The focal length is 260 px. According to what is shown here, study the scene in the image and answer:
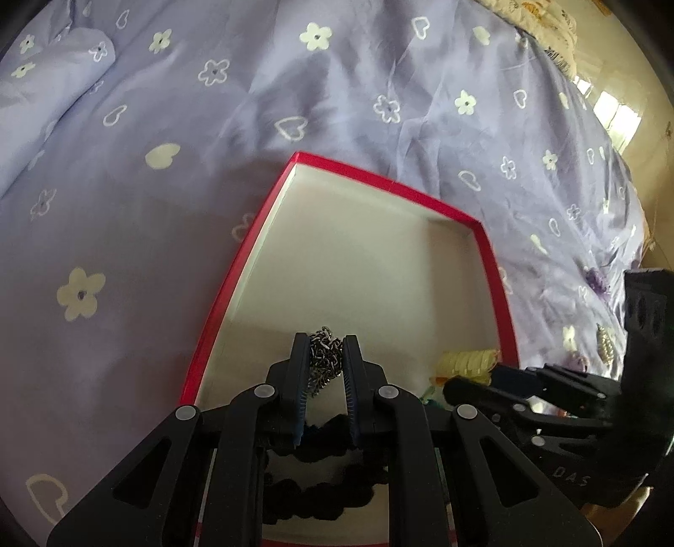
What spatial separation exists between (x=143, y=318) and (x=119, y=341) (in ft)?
0.07

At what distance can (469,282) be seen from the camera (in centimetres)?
22.3

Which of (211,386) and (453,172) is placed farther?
(453,172)

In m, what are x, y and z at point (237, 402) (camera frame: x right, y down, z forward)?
(-0.028, 0.040, 0.072)

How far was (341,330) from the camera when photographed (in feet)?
0.54

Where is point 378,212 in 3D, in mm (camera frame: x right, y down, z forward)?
(52, -62, 244)

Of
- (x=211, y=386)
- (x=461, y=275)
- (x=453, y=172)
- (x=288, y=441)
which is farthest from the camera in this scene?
(x=453, y=172)

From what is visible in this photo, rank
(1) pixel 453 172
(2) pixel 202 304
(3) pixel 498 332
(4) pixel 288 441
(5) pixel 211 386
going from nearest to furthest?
1. (4) pixel 288 441
2. (5) pixel 211 386
3. (2) pixel 202 304
4. (3) pixel 498 332
5. (1) pixel 453 172

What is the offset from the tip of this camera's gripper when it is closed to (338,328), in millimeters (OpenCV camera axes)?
(9, -1, 35)

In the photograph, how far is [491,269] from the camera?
21.5 centimetres

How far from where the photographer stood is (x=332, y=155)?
0.844 ft

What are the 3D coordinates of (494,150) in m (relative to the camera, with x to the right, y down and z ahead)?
(0.286, -0.213, 0.333)

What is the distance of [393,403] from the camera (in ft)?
0.24

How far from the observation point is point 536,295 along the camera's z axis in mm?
237

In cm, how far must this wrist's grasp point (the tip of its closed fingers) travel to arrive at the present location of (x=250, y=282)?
6.9

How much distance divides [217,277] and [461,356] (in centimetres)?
16.5

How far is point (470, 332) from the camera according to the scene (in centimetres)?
19.0

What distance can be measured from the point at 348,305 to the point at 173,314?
0.11 metres

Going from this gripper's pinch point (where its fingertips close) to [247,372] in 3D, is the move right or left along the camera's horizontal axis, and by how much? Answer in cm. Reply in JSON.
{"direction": "left", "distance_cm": 4.3}

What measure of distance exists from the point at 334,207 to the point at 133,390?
21.2 cm

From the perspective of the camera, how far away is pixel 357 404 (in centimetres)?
7.4

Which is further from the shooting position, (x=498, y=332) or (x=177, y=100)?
(x=177, y=100)

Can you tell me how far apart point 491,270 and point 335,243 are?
0.15 m

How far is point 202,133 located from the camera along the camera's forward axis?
0.23 metres

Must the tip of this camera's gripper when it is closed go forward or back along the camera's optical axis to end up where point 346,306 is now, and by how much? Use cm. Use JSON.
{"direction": "forward", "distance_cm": 4.6}

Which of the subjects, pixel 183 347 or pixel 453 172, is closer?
pixel 183 347

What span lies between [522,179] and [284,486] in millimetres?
538
